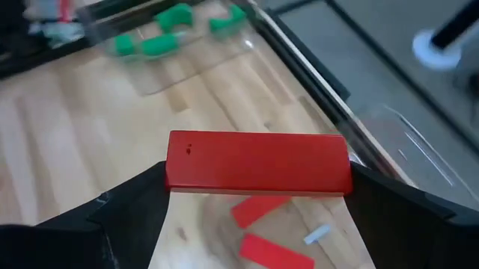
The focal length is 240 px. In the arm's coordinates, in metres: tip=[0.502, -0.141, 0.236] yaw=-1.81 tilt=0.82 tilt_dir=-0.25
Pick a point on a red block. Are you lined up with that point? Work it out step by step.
Red block: pixel (220, 161)
Going straight down, the gripper lands at: (261, 173)
Offset right in the picture: about -0.017 m
Offset up in the picture: about 0.000 m
Picture right, in the arm's axes = (cos(yaw), sin(yaw)) = (cos(-1.81), sin(-1.81)) = (-0.237, -0.972)
Picture up, in the arm's axes = (-sin(yaw), cos(yaw)) = (0.972, -0.237)
Move = offset right * picture right + offset up * picture up = -0.017 * (-0.237, -0.972) + 0.000 * (0.972, -0.237) = (0.004, 0.017) m
Goal = tip + move = (0.502, -0.141) + (0.004, 0.017) = (0.506, -0.124) m
Length of the move = sqrt(0.004^2 + 0.017^2) = 0.017 m
Lined up (within 0.02 m)? 0.017 < 0.02, so yes
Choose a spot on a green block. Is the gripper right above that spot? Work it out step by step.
Green block: pixel (177, 16)
Going straight down, the gripper lands at: (261, 173)
Offset right in the picture: about -0.120 m
Offset up in the picture: about 0.349 m
Picture right, in the arm's axes = (cos(yaw), sin(yaw)) = (cos(-1.81), sin(-1.81)) = (-0.237, -0.972)
Picture up, in the arm's axes = (-sin(yaw), cos(yaw)) = (0.972, -0.237)
Move = offset right * picture right + offset up * picture up = -0.120 * (-0.237, -0.972) + 0.349 * (0.972, -0.237) = (0.368, 0.034) m
Goal = tip + move = (0.502, -0.141) + (0.368, 0.034) = (0.870, -0.107) m
Length of the move = sqrt(0.368^2 + 0.034^2) = 0.370 m
Lined up (within 0.02 m)? 0.370 >= 0.02, so no
